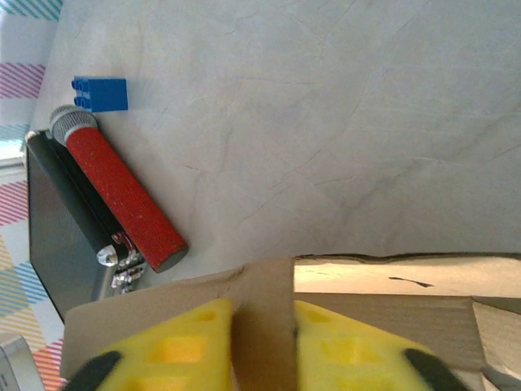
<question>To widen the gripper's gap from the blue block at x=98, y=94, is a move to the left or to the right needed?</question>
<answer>right</answer>
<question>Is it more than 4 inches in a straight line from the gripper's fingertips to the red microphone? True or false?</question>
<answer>true</answer>
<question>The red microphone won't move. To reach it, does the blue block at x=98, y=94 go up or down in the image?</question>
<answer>down</answer>
